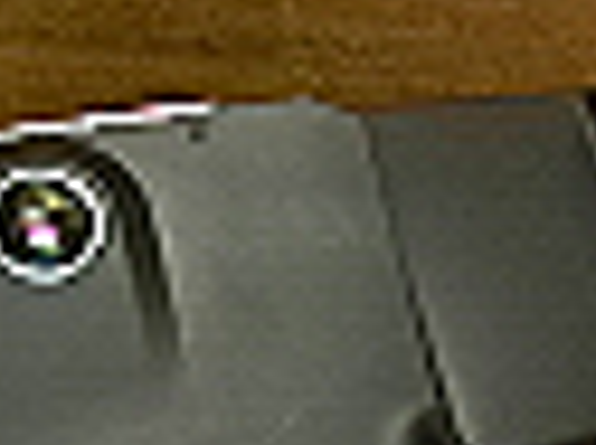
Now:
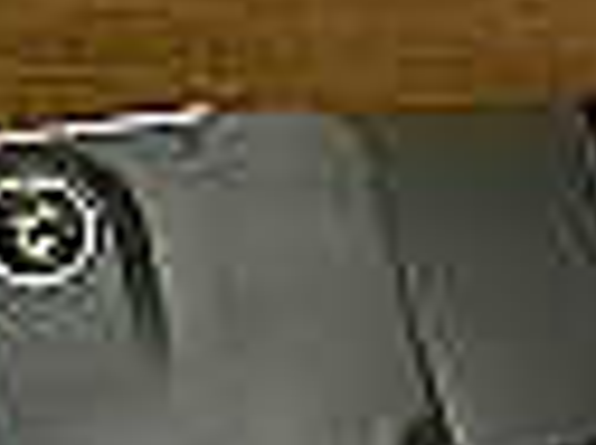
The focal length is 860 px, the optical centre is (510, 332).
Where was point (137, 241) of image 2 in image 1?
[145, 233]
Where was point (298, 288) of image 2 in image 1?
[306, 280]
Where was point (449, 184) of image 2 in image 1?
[456, 177]
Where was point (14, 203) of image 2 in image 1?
[22, 194]
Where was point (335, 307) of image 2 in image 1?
[344, 299]
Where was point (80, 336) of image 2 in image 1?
[89, 327]
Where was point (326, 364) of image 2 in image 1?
[334, 356]
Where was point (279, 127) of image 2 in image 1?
[287, 119]
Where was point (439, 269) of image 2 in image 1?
[447, 262]
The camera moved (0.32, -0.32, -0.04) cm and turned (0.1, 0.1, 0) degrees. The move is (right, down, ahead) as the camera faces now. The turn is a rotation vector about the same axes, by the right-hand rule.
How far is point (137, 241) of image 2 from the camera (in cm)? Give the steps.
Match in image 1: (145, 233)
Lens distortion: small
With the camera's turn undone = (145, 233) rotated by (-0.1, -0.1, 0) degrees = (143, 234)
Disparity in y = 234 - 241 = -7 px, too small to triangulate
Depth ≈ 42.5 cm
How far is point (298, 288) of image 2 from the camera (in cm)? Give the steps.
Match in image 1: (306, 280)
Lens distortion: small
With the camera's turn undone = (306, 280) rotated by (-0.1, -0.1, 0) degrees = (304, 281)
Disparity in y = 281 - 288 = -7 px, too small to triangulate
Depth ≈ 45.3 cm
